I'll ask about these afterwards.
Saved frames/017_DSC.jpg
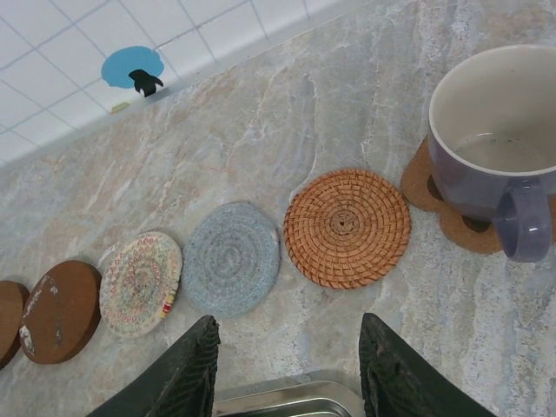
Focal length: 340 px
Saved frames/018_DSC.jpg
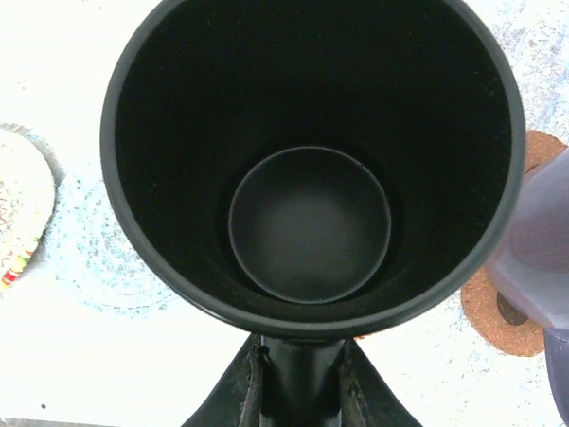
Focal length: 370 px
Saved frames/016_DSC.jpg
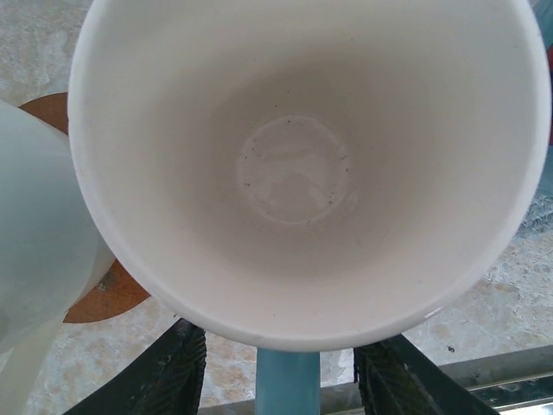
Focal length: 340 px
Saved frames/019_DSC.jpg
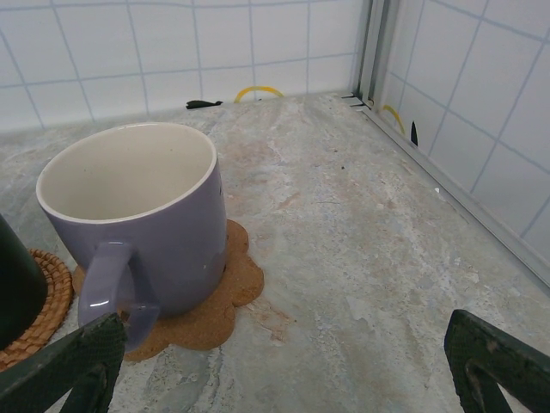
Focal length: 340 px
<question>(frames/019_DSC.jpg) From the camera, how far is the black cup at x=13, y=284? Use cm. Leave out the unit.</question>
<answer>18.3</answer>
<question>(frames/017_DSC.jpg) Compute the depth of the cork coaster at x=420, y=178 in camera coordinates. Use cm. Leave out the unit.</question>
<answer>27.8</answer>
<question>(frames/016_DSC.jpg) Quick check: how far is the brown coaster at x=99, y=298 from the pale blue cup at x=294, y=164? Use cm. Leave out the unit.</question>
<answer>11.1</answer>
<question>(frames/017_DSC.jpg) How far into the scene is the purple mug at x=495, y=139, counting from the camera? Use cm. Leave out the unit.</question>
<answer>26.0</answer>
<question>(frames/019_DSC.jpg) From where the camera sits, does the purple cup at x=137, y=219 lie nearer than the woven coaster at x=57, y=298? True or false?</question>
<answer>True</answer>
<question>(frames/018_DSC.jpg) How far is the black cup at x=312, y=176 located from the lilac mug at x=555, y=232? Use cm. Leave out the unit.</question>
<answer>8.5</answer>
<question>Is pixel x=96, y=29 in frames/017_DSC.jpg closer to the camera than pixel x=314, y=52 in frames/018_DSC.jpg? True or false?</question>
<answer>False</answer>
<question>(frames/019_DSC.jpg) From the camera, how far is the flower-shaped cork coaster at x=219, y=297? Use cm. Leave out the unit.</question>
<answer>21.1</answer>
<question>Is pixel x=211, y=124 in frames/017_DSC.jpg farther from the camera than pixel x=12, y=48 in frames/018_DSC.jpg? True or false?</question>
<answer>True</answer>
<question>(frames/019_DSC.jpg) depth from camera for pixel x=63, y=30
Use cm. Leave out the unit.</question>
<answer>37.4</answer>
